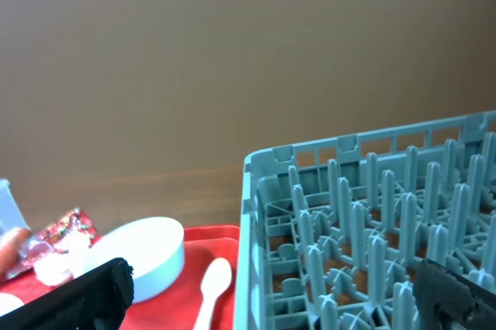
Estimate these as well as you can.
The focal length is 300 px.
How deep is the white spoon @ (215, 284) relative to the fingertips, in the gripper's pointing direction? Answer: 176 mm
Where does the white spoon @ (215, 284) sit, left or right, with respect to the gripper? Answer: left
What's the vertical misalignment between the gripper heading and the large red serving tray @ (168, 312), seen in the wrist cam? Answer: 209 mm down
how far forward along the approach axis is the large red serving tray @ (168, 312) relative to the finger tips Answer: 153 mm
My camera shows the white spoon @ (215, 284); should I move up or down in this frame to point straight at it? Answer: down
Sideways, where's the large red serving tray @ (168, 312) compared to the fingertips? Answer: 114 mm left
